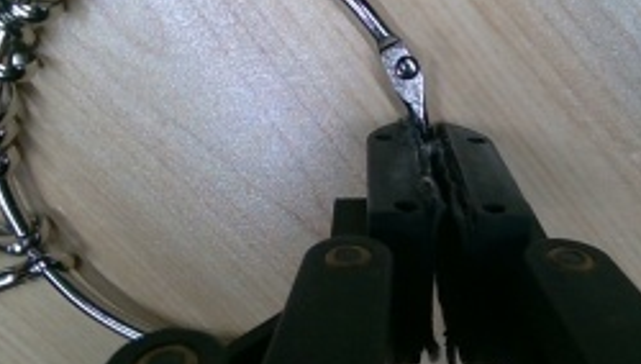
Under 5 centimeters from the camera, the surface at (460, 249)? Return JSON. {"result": false}
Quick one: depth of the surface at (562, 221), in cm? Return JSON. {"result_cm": 11.0}
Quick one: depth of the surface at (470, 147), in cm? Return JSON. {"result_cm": 9.6}
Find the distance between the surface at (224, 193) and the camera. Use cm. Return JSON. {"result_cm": 11.8}
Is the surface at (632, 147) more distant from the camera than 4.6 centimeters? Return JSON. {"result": true}
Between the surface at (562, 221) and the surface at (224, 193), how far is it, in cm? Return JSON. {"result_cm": 7.0}
